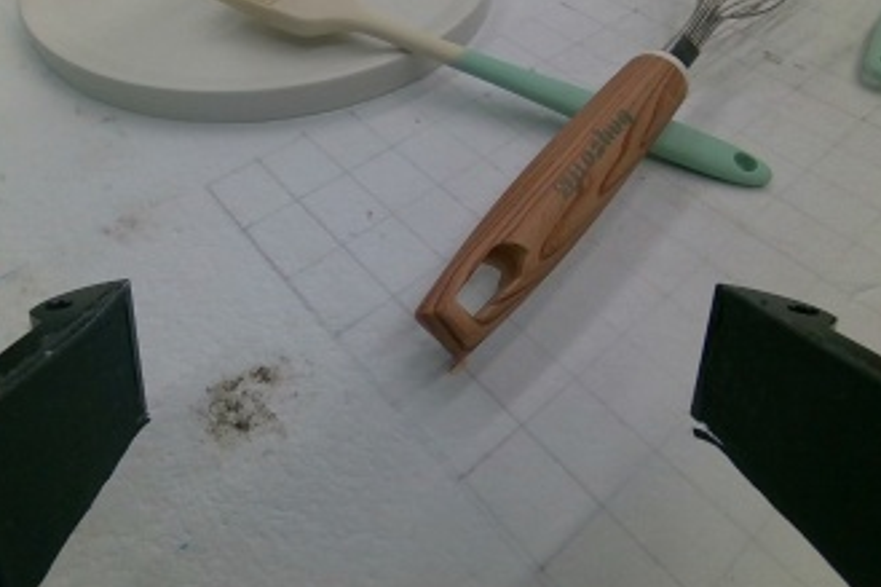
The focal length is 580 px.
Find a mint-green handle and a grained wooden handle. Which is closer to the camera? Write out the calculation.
Mint-green handle: at (686, 146), depth ≈ 18.6 cm
Grained wooden handle: at (526, 234), depth ≈ 14.4 cm
Depths: 14.4 < 18.6
Closer to the camera: grained wooden handle
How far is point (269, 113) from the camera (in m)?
0.207
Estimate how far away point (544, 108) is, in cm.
21.0
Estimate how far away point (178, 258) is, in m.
0.172
